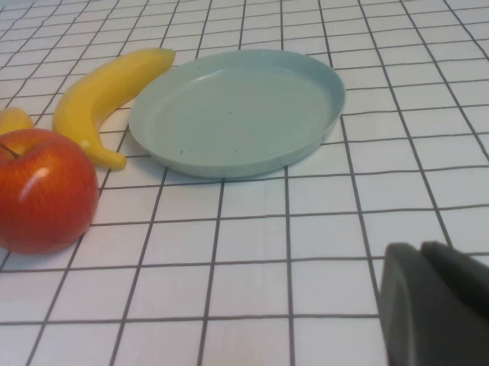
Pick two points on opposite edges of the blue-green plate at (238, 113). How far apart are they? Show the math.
Real span ≈ 17.9 cm
Opposite edges: (130, 113), (339, 113)
Span in pixels = 339 - 130 = 209 px
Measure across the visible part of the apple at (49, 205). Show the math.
Real span ≈ 8.0 cm
Opposite edges: (49, 131), (49, 252)
Span in pixels = 252 - 131 = 121 px
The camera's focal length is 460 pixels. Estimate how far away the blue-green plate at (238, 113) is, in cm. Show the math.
Depth = focal length × real span / span in pixels = 460 × 17.9 / 209 = 39.4 cm
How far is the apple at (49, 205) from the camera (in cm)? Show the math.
Depth = focal length × real span / span in pixels = 460 × 8.0 / 121 = 30.4 cm
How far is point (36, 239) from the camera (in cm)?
29.0
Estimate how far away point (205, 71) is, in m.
0.46
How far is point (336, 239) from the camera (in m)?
0.29
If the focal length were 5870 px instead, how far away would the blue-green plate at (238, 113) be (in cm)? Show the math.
Depth = focal length × real span / span in pixels = 5870 × 17.9 / 209 = 502.7 cm
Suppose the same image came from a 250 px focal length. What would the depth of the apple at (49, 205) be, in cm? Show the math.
Depth = focal length × real span / span in pixels = 250 × 8.0 / 121 = 16.5 cm
